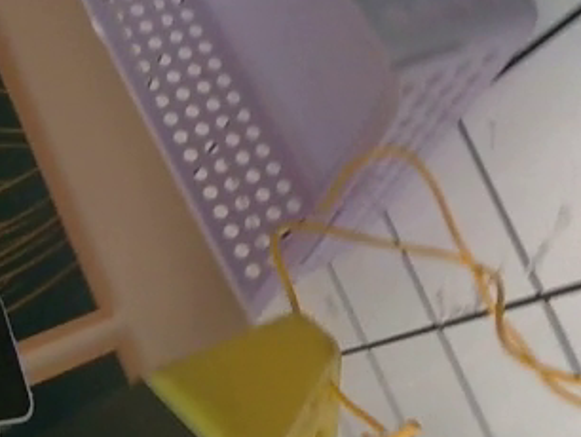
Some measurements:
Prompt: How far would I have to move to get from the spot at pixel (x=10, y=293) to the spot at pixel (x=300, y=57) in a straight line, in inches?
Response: 16.7in

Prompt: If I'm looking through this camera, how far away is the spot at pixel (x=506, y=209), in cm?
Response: 34.9cm

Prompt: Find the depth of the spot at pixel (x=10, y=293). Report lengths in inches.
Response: 29.2in

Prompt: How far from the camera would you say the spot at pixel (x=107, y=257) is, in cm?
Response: 77.7cm

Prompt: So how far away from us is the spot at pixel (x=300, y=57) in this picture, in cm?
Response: 46.2cm

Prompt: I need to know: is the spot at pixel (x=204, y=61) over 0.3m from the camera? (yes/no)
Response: yes

